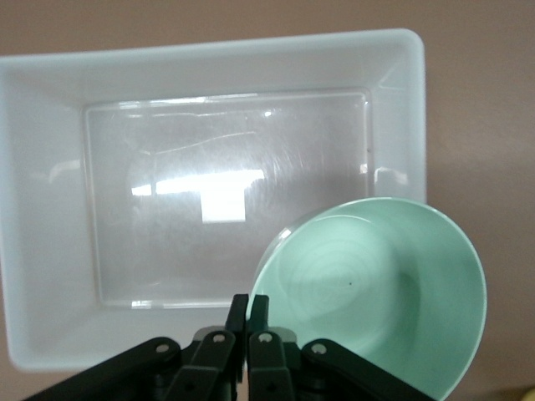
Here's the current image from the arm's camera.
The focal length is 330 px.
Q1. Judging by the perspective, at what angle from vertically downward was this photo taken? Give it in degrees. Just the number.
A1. 5

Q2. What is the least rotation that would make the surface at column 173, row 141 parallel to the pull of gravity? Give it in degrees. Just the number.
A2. 89

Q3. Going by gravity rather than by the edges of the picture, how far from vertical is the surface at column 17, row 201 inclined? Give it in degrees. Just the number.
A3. 4

